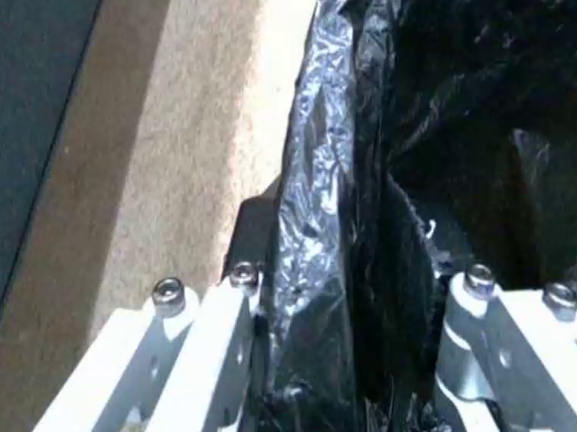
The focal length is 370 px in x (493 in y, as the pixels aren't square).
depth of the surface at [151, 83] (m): 0.51
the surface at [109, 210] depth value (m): 0.46
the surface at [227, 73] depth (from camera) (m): 0.48
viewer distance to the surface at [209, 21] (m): 0.51
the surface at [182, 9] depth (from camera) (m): 0.53
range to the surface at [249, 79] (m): 0.47
